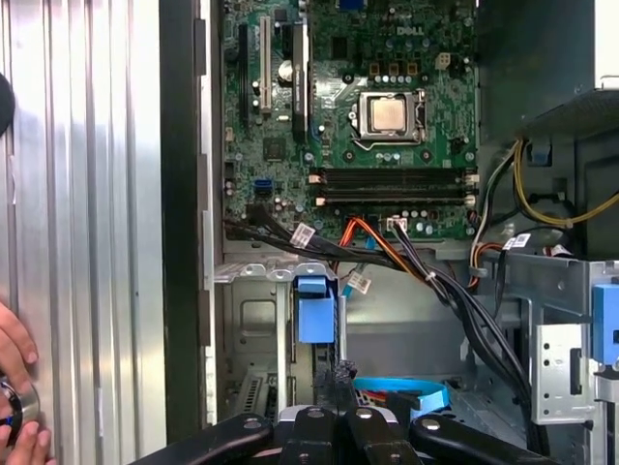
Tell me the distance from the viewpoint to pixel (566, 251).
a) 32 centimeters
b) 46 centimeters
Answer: a
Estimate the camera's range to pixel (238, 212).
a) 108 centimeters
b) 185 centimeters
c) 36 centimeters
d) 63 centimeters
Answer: c
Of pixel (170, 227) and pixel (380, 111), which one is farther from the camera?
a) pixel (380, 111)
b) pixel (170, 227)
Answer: a
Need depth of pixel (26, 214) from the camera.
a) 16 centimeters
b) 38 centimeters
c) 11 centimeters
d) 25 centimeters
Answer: b
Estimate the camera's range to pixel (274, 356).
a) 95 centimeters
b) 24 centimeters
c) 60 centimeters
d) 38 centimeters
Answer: d
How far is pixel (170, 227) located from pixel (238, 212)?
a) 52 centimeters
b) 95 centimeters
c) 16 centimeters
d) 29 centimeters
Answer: c
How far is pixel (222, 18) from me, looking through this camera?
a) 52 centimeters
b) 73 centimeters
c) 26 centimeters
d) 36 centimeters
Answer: d
